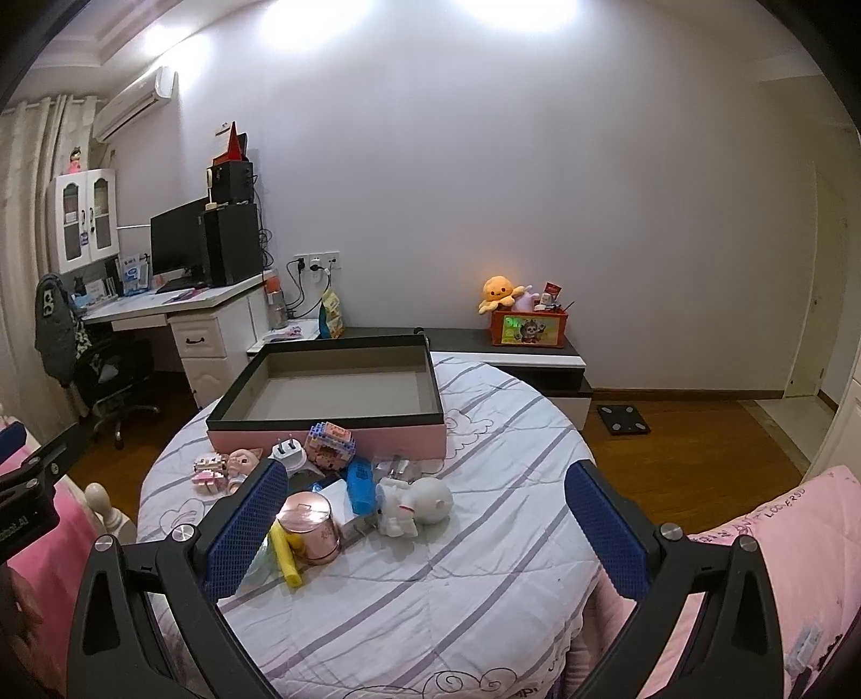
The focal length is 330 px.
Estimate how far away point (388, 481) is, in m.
0.271
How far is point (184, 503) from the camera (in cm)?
27.1
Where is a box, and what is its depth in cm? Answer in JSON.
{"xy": [539, 328], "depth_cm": 135.9}
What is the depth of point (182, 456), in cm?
33.6
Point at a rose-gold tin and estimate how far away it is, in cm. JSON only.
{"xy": [306, 513], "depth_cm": 23.1}
